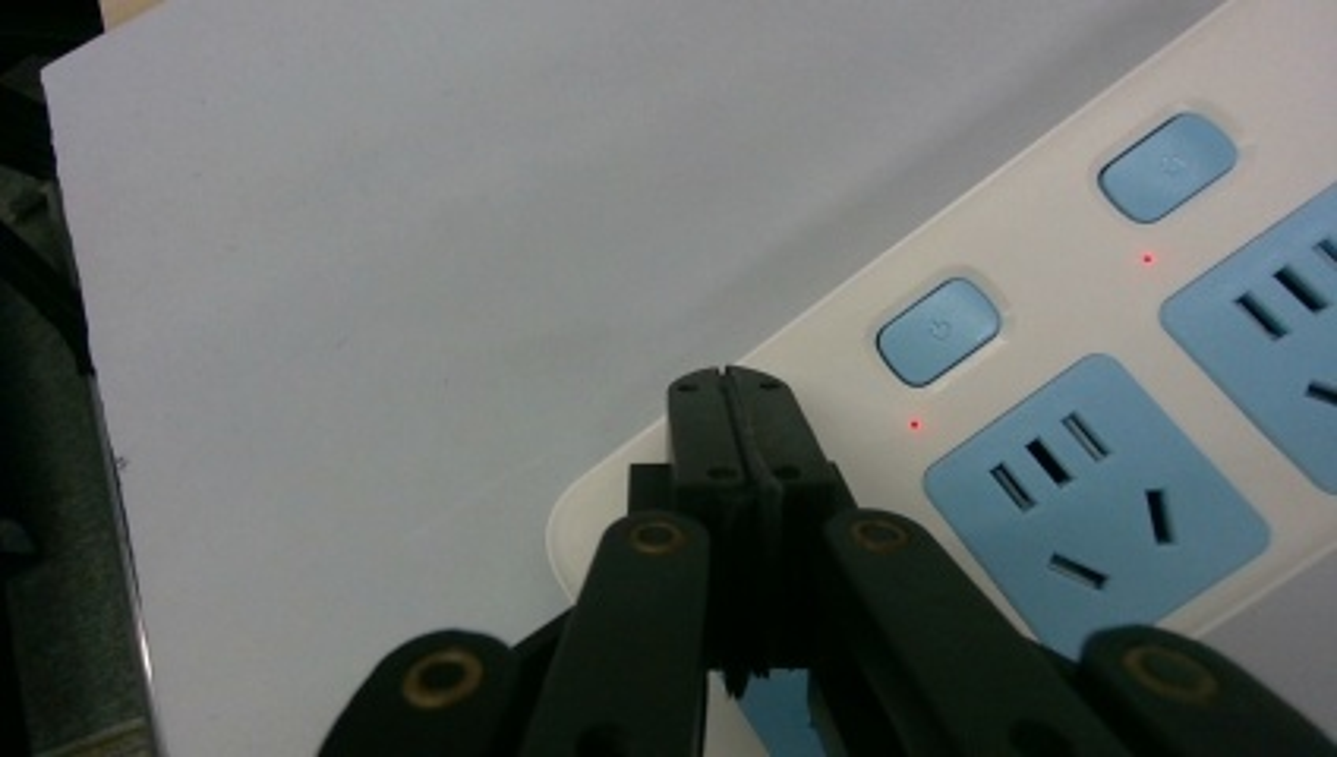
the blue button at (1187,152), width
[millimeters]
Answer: It measures about 11 mm.
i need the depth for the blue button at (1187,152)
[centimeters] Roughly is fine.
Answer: The blue button at (1187,152) sits about 10 cm away.
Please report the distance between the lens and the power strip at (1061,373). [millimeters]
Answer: It's about 102 mm away.
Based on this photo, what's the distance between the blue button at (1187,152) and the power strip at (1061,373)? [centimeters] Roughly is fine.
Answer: Around 4 cm, point to point.
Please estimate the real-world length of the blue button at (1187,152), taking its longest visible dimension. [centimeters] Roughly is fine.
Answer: My estimate is 2 cm.
